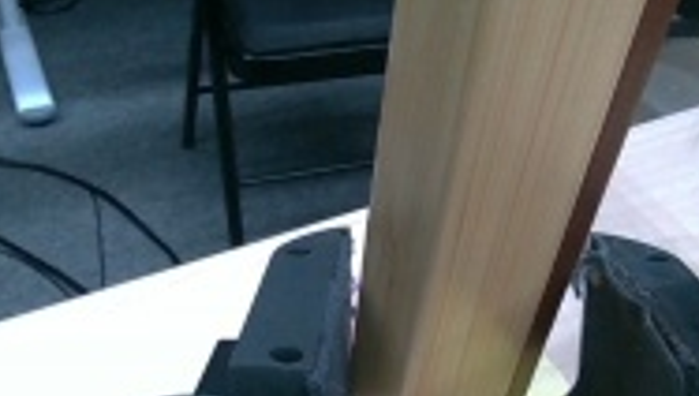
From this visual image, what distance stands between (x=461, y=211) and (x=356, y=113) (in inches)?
65.61

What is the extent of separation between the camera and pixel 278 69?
3.648 ft

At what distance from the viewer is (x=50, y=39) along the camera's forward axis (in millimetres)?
1890

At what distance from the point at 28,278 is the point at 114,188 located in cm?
24.8

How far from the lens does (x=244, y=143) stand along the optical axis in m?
1.621

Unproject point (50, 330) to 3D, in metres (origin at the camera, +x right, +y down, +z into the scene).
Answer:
(-0.139, 0.062, 0.384)

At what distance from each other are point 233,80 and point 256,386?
3.556ft

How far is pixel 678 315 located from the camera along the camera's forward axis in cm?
8.1

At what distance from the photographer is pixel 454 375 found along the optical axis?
3.58 inches

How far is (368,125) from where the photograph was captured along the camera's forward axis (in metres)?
1.702

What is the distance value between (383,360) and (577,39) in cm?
4.4

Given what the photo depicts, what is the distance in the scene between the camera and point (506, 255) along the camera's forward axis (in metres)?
0.082

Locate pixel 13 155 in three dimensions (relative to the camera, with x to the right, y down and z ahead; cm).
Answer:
(-61.3, -7.6, 153.8)

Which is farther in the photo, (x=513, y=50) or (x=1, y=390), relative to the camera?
(x=1, y=390)

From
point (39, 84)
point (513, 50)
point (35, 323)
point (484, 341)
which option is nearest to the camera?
point (513, 50)

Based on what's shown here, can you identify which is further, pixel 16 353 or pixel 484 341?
pixel 16 353

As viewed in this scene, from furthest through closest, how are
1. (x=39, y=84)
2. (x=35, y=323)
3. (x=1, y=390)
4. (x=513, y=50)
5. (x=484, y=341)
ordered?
(x=39, y=84)
(x=35, y=323)
(x=1, y=390)
(x=484, y=341)
(x=513, y=50)

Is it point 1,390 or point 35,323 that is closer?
point 1,390

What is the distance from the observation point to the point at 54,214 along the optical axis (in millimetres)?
1414

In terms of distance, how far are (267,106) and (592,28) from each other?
5.526 feet

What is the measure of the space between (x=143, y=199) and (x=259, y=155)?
9.72 inches

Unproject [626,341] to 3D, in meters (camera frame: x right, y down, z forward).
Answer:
(0.030, 0.016, 0.086)

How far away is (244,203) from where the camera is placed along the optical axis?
1.470 meters
